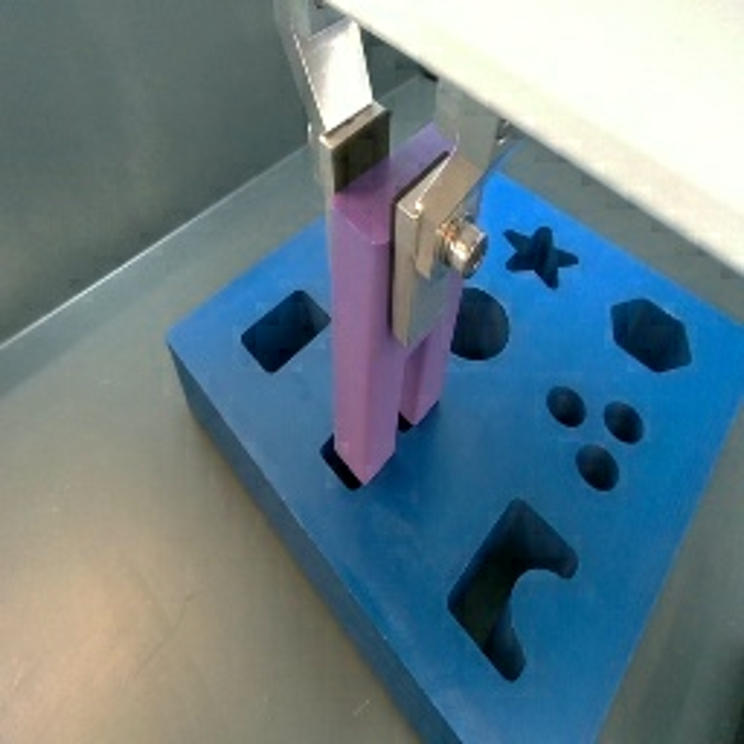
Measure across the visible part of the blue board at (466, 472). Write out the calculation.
Physical span ≈ 23.9 cm
Endpoints: (315, 579), (704, 305)
Span in pixels = √((704 - 315)² + (579 - 305)²) = 476 px
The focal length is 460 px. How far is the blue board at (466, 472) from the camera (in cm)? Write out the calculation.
Distance from the camera = focal length × physical span / span in pixels = 460 × 23.9 / 476 = 23.1 cm
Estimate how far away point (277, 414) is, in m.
0.21
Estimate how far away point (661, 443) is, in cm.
20.7
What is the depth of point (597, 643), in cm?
16.4
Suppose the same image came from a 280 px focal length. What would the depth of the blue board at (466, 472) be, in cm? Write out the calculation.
Distance from the camera = focal length × physical span / span in pixels = 280 × 23.9 / 476 = 14.1 cm
